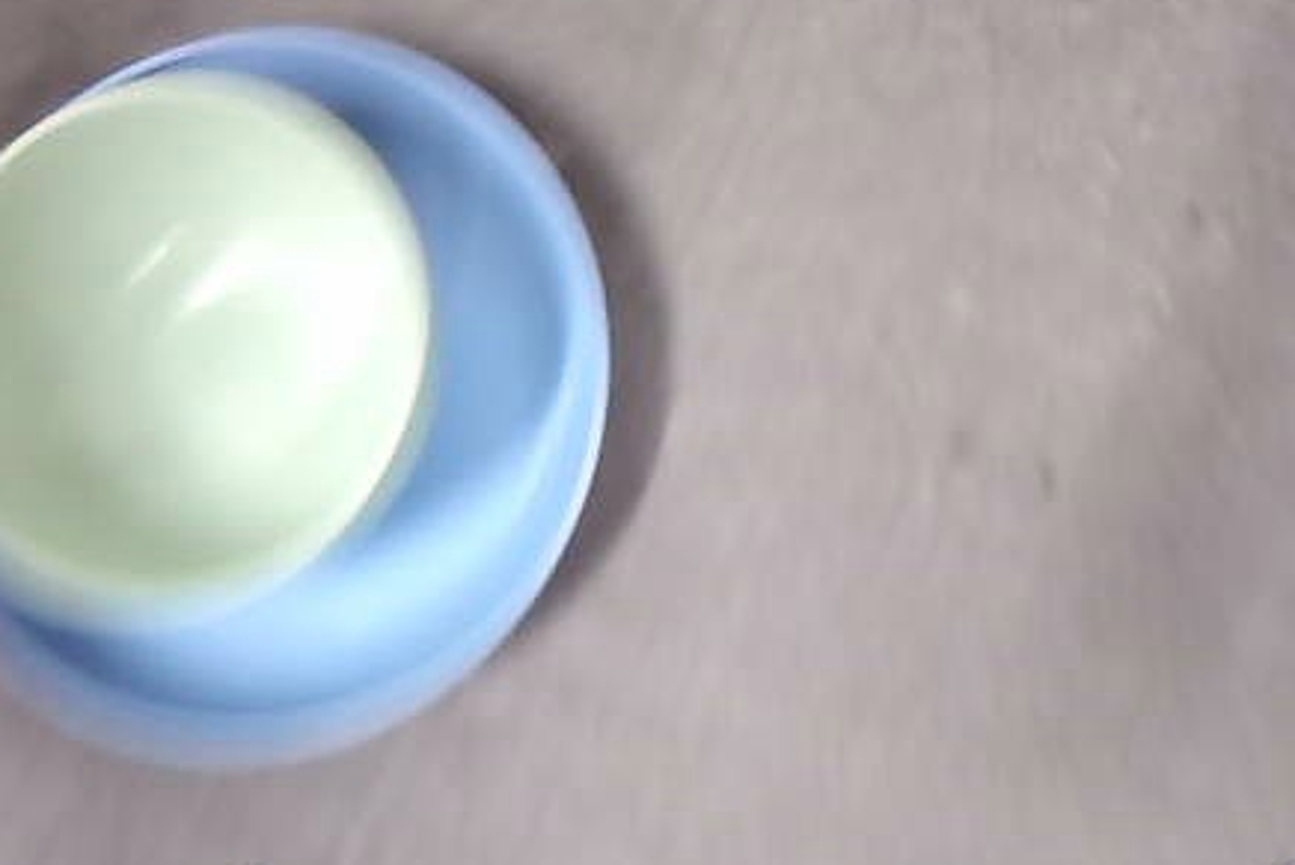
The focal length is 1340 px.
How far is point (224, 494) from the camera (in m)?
0.359
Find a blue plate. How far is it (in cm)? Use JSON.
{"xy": [363, 640], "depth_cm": 36.0}
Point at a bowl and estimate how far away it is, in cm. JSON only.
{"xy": [164, 316], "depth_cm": 36.8}
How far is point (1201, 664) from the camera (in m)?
0.344
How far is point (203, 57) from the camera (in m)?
0.374
